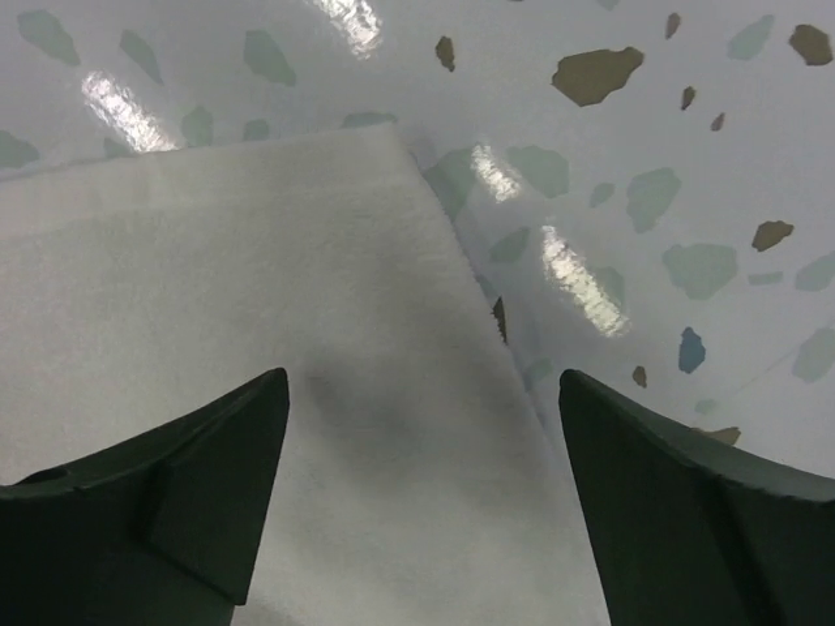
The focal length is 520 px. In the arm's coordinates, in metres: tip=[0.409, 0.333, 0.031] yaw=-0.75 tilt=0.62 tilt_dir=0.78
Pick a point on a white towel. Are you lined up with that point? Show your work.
White towel: pixel (166, 277)
Where the gripper would land, going straight down: (421, 361)
Gap right in the image ≈ -0.079 m
Gap up in the image ≈ 0.028 m
Image right, in the arm's axes = (cos(yaw), sin(yaw)) = (cos(-0.75), sin(-0.75)) = (0.732, -0.682)
Image up, in the arm's axes = (-sin(yaw), cos(yaw)) = (0.682, 0.732)
Move = gap right × image right + gap up × image up = -0.079 × (0.732, -0.682) + 0.028 × (0.682, 0.732) = (-0.039, 0.074) m
New position = tip + move = (0.409, 0.333) + (-0.039, 0.074) = (0.370, 0.407) m
Distance to move = √((-0.039)² + 0.074²) = 0.084 m
Lined up (within 0.02 m)? 0.084 ≥ 0.02, so no
